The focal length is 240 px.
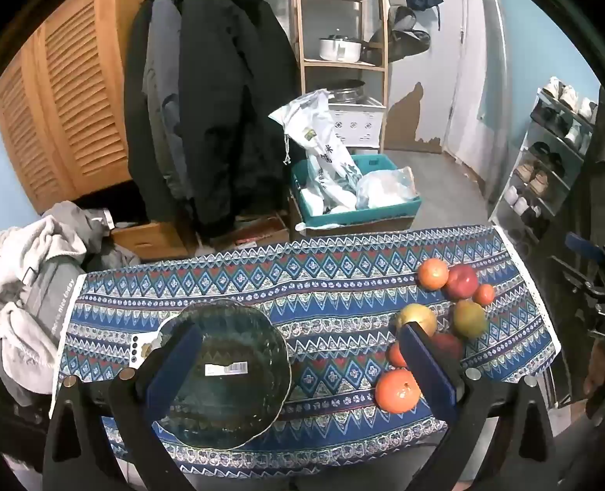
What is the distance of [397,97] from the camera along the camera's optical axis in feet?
4.409

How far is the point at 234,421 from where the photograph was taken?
0.271 meters

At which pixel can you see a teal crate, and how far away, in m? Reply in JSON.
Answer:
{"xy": [369, 216], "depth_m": 0.616}

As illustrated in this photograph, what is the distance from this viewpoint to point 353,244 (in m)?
0.477

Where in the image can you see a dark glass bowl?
(238,364)

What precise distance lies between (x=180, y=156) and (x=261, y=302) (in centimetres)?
41.3

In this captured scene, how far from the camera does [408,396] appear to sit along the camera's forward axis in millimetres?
247

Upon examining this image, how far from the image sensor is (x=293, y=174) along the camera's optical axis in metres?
0.684

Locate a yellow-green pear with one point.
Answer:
(415, 316)

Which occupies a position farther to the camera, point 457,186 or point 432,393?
point 457,186

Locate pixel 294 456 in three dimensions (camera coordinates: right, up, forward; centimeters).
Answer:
(-1.0, -28.1, 22.5)

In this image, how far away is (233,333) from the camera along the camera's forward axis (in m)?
0.359

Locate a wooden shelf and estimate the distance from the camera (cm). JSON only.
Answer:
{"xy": [338, 64], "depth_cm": 60.7}

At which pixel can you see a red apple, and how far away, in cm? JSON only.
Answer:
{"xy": [460, 281], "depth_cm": 37.6}

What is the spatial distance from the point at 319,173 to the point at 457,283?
0.437 metres

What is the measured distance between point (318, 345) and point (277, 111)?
500 millimetres

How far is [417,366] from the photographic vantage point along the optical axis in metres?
0.083

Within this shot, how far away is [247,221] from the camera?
0.891 m

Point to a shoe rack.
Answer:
(550,147)

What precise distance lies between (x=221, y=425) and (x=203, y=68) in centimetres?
68.4

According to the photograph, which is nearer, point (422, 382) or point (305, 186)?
point (422, 382)

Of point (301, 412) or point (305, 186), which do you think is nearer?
point (301, 412)

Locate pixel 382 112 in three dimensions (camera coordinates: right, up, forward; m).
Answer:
(0.271, 0.455, 0.693)
